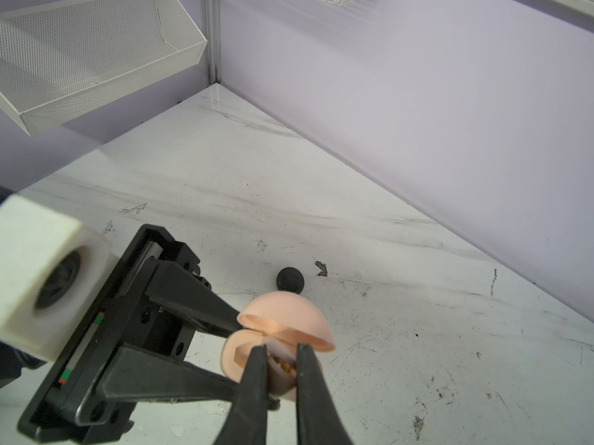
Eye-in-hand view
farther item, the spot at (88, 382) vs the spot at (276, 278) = The spot at (276, 278).
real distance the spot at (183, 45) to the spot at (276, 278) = 48.0cm.
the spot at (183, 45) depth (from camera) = 49.3cm.
